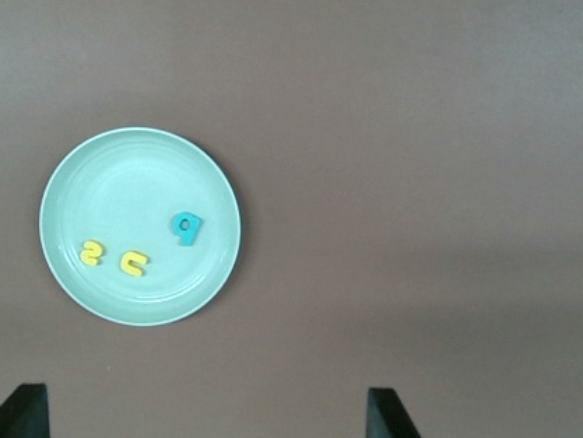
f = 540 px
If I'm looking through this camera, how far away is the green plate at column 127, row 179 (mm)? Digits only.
531

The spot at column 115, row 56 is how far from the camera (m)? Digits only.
0.52

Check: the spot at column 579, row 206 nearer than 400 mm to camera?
No.

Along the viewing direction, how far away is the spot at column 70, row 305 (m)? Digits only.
0.56

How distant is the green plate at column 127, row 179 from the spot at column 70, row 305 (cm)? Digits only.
15

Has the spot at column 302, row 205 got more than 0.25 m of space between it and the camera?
Yes.

